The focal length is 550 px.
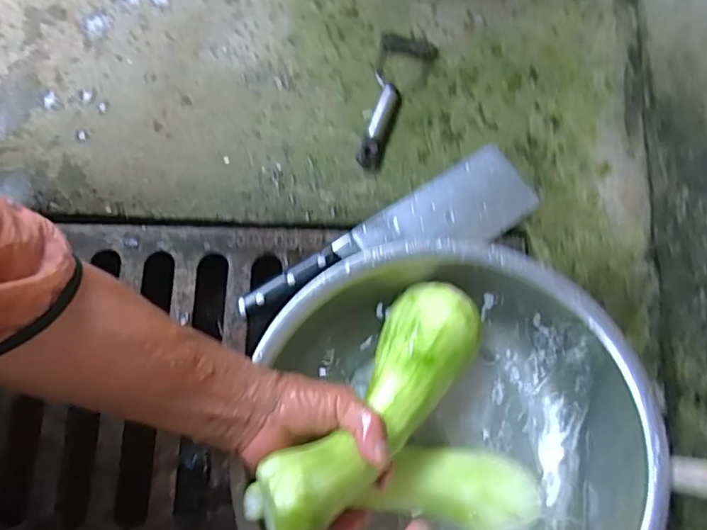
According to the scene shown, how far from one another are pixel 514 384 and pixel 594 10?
1.424 feet

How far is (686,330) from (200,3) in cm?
59.7

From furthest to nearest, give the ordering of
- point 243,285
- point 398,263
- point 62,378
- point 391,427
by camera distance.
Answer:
point 243,285, point 398,263, point 391,427, point 62,378

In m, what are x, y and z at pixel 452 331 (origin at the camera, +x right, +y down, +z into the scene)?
(0.077, 0.052, 0.428)

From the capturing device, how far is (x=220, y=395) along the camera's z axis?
1.170 feet

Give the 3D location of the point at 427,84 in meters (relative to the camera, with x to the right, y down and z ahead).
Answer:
(0.080, -0.194, 0.596)

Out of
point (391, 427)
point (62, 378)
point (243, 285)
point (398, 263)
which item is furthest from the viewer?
point (243, 285)

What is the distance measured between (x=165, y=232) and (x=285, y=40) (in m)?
0.250

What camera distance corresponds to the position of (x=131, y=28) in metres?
0.607

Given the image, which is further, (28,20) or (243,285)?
(28,20)

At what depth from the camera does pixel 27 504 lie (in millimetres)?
485

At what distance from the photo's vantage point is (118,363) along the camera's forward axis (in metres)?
0.309

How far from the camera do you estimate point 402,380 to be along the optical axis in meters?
0.412

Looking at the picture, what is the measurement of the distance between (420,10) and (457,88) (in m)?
0.108

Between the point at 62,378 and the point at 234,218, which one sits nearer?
the point at 62,378

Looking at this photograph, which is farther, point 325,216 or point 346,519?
point 325,216

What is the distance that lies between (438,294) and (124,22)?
462mm

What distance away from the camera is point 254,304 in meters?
0.508

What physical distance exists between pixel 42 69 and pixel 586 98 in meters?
0.580

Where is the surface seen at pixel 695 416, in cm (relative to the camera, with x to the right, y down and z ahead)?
(28.0, 12.4, 45.4)

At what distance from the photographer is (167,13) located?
61.5 cm

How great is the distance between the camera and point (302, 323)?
44.4 cm

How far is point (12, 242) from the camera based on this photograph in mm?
272
